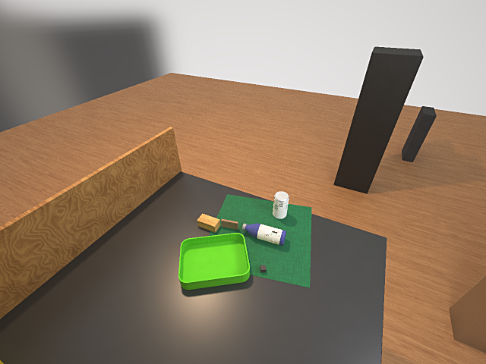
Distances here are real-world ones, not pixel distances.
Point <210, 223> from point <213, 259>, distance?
168 mm

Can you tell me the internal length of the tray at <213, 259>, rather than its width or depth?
250 mm

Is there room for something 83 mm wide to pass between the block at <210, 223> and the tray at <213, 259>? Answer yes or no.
No

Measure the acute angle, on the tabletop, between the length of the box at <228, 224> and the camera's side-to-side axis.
14 deg

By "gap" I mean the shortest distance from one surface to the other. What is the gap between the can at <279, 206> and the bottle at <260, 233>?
95 mm

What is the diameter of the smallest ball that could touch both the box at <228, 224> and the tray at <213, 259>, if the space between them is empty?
57 mm

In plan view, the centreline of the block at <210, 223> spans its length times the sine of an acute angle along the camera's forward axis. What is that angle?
25 deg

